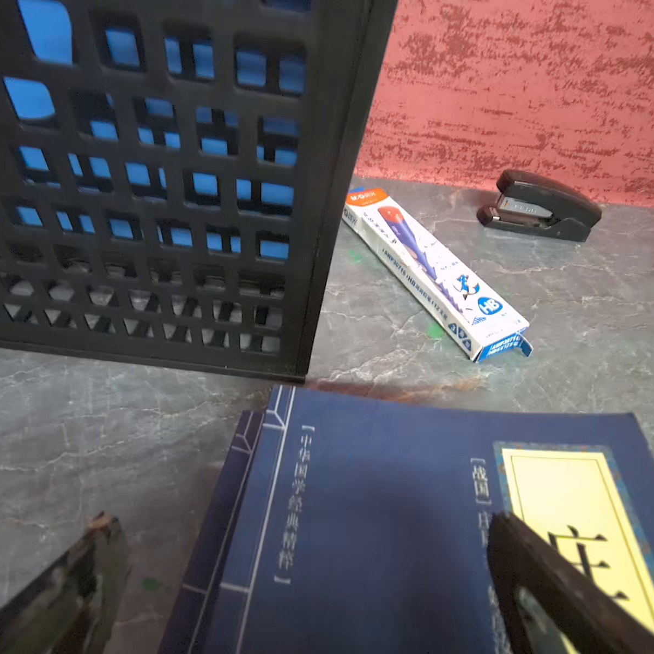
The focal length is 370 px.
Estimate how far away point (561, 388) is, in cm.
24.3
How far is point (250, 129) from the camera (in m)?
0.124
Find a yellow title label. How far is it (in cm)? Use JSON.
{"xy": [563, 491], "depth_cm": 11.4}
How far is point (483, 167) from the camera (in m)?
0.423
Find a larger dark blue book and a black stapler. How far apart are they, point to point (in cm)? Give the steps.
Larger dark blue book: at (378, 484), depth ≈ 12.8 cm
Black stapler: at (542, 207), depth ≈ 35.3 cm
Gap across the image ≈ 25.5 cm
Depth gap = 35.3 - 12.8 = 22.5 cm
Total distance = √(gap across the image² + depth gap²) = √(25.5² + 22.5²) = 34.0 cm
